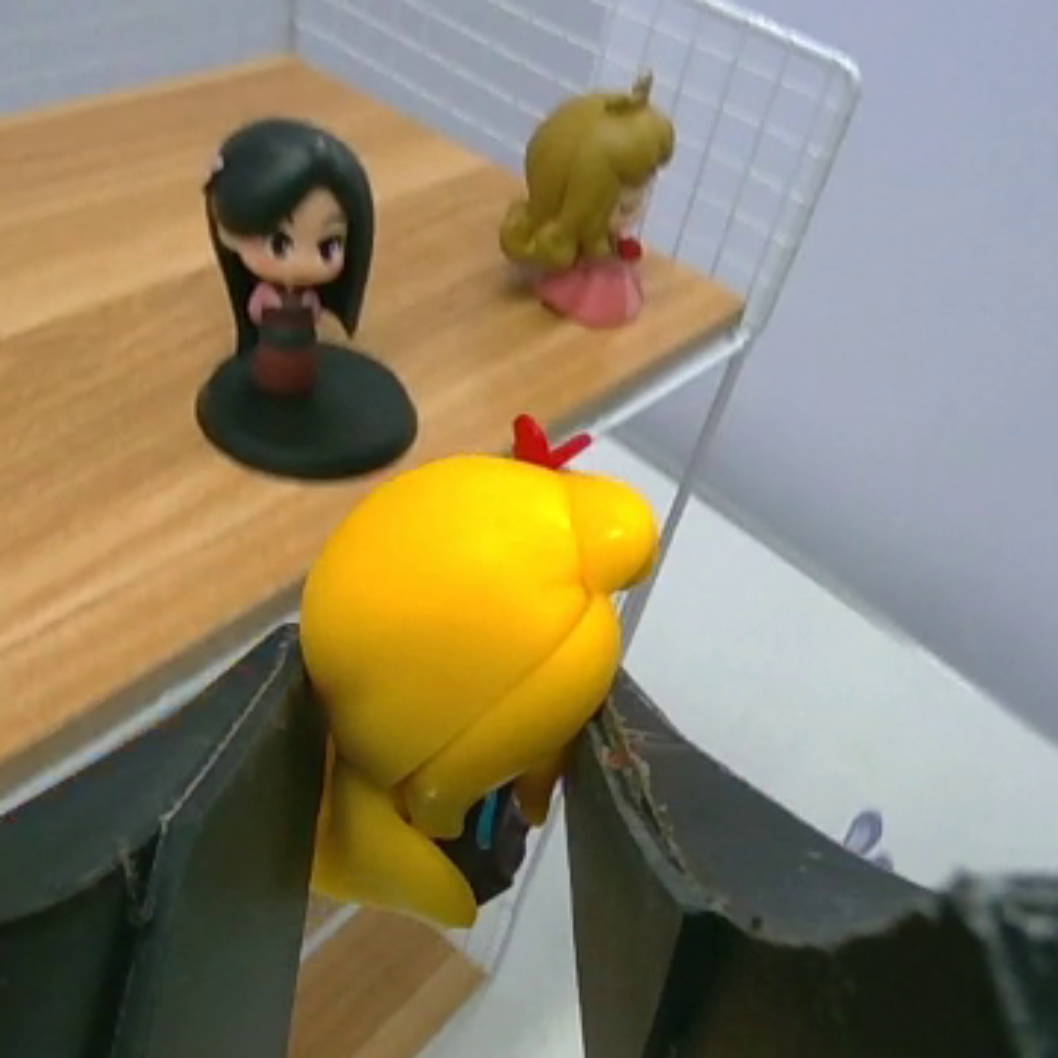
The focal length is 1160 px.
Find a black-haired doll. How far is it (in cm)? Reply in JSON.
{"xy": [295, 407], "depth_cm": 24.4}
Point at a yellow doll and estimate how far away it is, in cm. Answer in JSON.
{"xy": [459, 618], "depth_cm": 11.8}
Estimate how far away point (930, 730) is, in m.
0.79
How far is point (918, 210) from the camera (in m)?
0.77
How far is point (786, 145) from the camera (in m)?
0.30
